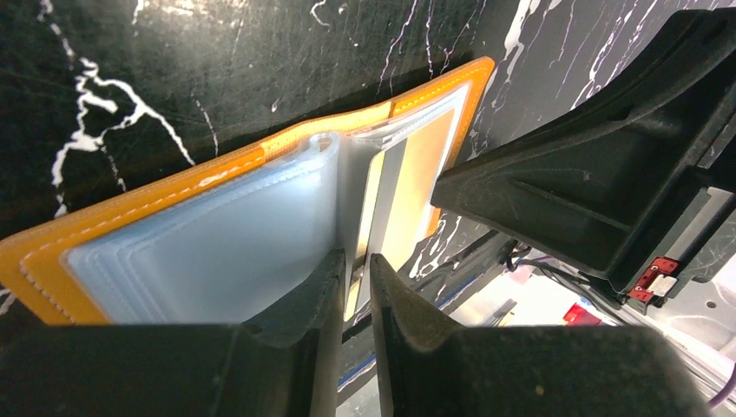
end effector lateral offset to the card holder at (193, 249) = Left 4.0 centimetres
